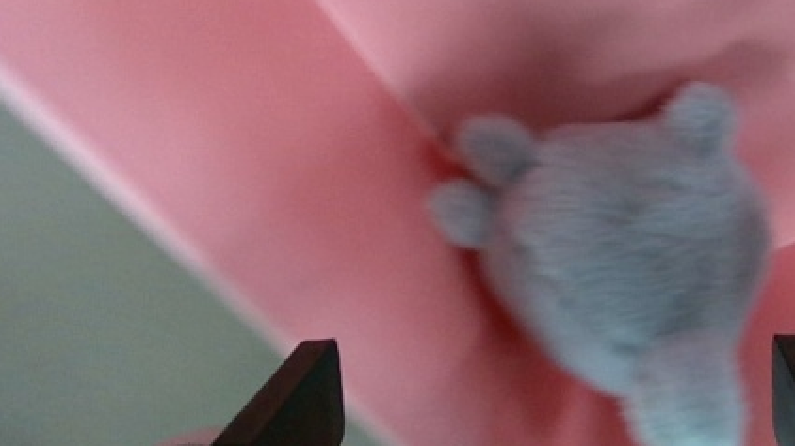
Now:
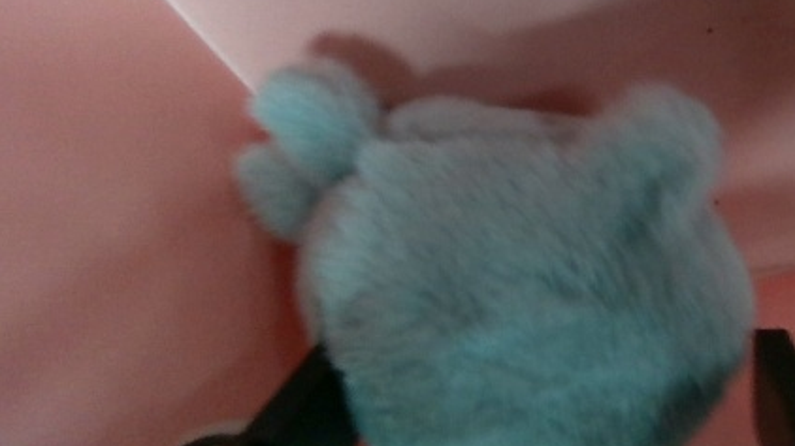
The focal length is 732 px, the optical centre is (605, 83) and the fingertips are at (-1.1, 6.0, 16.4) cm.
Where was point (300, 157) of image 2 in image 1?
[489, 166]
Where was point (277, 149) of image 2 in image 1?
[468, 171]
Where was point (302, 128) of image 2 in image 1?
[494, 143]
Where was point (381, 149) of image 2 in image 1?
[548, 145]
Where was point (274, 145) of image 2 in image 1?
[462, 172]
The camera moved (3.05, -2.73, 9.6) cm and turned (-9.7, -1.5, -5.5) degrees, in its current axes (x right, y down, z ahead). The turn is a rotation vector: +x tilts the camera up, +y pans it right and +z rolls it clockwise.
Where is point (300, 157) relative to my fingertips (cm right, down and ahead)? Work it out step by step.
Match in image 1: (489, 166)
Lens distortion: small
With the camera's turn undone = (489, 166) rotated by (9.7, 1.5, 5.5) degrees = (508, 31)
Shift in x = 508 - 300 = 208 px
Pixels from centre = 508 - 605 = -97 px
Depth = (focal length * move right - pixels from centre * move ahead) / shift = (732 * 3.05 - (-97) * 9.6) / 208 = (2232.6 - (-931.2)) / 208 = 3163.8 / 208 = 15.2 cm
Right of the camera = (x - centre x) * depth / focal length = (300 - 605) * 15.2 / 732 = -6.3 cm
Down from the camera = (y - centre y) * depth / focal length = (157 - 83) * 15.2 / 732 = 1.5 cm
From the fingertips = (right, down, depth) - fingertips = (-6.3, 1.5, 15.2) - (-1.1, 6.0, 16.4) = (-5.2, -4.5, -1.2) cm
Between the fingers? no
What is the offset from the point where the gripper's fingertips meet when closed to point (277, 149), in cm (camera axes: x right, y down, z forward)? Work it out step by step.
Match in image 1: (468, 171)
Lens distortion: small
With the camera's turn undone = (468, 171) rotated by (9.7, 1.5, 5.5) degrees = (487, 34)
Shift in x = 487 - 277 = 210 px
Pixels from centre = 487 - 605 = -118 px
Depth = (focal length * move right - pixels from centre * move ahead) / shift = (732 * 3.05 - (-118) * 9.6) / 210 = (2232.6 - (-1132.8)) / 210 = 3365.4 / 210 = 16.0 cm
Right of the camera = (x - centre x) * depth / focal length = (277 - 605) * 16.0 / 732 = -7.2 cm
Down from the camera = (y - centre y) * depth / focal length = (149 - 83) * 16.0 / 732 = 1.4 cm
From the fingertips = (right, down, depth) - fingertips = (-7.2, 1.4, 16.0) - (-1.1, 6.0, 16.4) = (-6.1, -4.6, -0.4) cm
Between the fingers? no
